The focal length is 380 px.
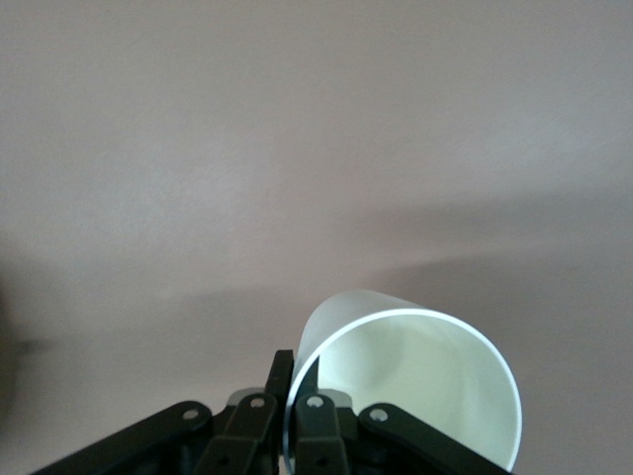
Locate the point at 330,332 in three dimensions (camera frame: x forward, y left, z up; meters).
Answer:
(0.139, -0.004, -0.033)

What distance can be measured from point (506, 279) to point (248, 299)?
214mm

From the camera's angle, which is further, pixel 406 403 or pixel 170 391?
pixel 170 391

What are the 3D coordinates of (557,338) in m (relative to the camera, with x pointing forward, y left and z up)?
(0.318, -0.199, -0.081)

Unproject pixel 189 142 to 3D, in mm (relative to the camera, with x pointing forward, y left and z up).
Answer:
(308, 105, 80)

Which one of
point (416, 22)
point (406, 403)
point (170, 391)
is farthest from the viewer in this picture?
point (170, 391)

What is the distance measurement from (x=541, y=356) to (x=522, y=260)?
0.275 ft

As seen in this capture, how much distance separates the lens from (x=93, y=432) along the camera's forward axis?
33.1cm

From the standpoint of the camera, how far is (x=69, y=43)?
30.2 centimetres

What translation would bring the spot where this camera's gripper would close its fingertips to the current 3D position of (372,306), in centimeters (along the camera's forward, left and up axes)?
(0.4, -3.4, 3.4)

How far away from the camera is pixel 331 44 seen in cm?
29.9

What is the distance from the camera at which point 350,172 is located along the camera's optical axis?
1.011 feet

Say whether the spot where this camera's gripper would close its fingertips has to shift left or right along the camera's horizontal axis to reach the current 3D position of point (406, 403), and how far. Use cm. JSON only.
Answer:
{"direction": "right", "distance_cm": 5.6}

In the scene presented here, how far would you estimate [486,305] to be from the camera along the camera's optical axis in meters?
0.316

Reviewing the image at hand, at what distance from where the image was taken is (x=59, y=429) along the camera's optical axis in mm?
331

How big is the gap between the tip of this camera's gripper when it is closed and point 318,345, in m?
0.041

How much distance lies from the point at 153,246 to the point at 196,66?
149mm

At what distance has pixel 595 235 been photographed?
0.310 metres

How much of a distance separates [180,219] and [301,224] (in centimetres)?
9.9

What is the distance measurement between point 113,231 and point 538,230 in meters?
0.349

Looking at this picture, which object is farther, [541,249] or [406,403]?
[541,249]

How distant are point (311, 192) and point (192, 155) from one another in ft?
0.329

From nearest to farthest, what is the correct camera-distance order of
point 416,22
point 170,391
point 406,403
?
1. point 406,403
2. point 416,22
3. point 170,391

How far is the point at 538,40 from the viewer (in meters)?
0.297

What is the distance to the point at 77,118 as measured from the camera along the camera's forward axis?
0.307 meters

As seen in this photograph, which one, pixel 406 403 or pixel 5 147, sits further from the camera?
pixel 5 147

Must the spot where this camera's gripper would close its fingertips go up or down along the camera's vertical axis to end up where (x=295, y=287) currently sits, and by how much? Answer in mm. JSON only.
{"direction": "up", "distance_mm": 25}
